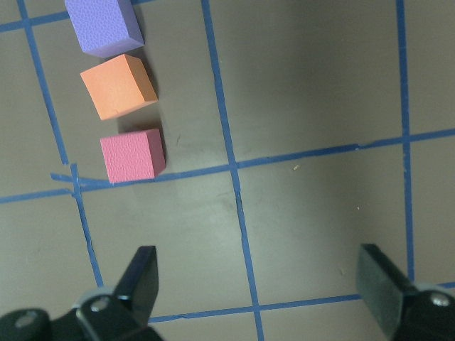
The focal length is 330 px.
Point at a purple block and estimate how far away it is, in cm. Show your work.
Location: (106, 26)
Endpoints: (76, 32), (133, 13)
Size in pixels = √((133 - 76)² + (32 - 13)²) = 60 px
True size ≈ 7.3 cm
Distance = focal length × true size / size in pixels = 330 × 7.3 / 60 = 40.1 cm
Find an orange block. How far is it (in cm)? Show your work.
Location: (119, 85)
Endpoints: (92, 98), (147, 74)
Size in pixels = √((147 - 92)² + (98 - 74)²) = 60 px
True size ≈ 7.6 cm
Distance = focal length × true size / size in pixels = 330 × 7.6 / 60 = 41.8 cm
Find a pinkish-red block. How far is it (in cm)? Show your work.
Location: (133, 154)
Endpoints: (105, 162), (163, 151)
Size in pixels = √((163 - 105)² + (162 - 151)²) = 59 px
True size ≈ 7.6 cm
Distance = focal length × true size / size in pixels = 330 × 7.6 / 59 = 42.5 cm
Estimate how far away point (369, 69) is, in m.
0.434
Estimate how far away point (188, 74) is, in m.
0.444
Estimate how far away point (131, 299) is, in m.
0.110
